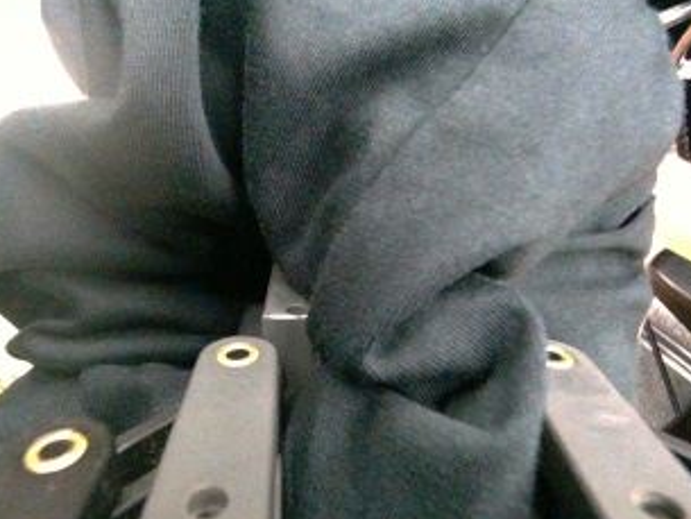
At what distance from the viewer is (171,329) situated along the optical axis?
0.371 ft

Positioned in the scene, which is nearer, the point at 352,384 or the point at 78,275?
the point at 352,384

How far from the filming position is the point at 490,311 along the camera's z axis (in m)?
0.072

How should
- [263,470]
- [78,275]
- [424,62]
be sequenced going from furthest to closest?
[78,275] > [424,62] > [263,470]

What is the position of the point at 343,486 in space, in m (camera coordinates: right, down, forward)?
(0.000, 0.031, 0.068)

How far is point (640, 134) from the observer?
8.2cm

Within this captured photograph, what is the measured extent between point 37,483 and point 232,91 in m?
0.069

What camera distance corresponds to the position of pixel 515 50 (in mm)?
76

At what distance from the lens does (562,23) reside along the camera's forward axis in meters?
0.077

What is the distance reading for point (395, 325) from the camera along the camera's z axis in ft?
0.236

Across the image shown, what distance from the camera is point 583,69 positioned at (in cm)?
7.8

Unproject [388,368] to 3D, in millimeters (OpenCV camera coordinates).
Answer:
(6, 16, 71)

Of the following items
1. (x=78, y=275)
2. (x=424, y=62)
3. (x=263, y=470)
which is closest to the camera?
(x=263, y=470)

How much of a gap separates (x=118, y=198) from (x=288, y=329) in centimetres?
4.5

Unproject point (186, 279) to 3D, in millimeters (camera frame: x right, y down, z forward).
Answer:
(-38, 5, 114)

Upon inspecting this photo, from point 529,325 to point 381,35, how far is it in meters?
0.049

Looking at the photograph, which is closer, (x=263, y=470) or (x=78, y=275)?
(x=263, y=470)

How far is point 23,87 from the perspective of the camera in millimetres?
382

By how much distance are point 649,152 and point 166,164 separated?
0.272 feet

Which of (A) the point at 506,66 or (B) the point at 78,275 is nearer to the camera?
(A) the point at 506,66

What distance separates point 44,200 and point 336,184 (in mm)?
65

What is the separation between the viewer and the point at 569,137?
0.077 metres
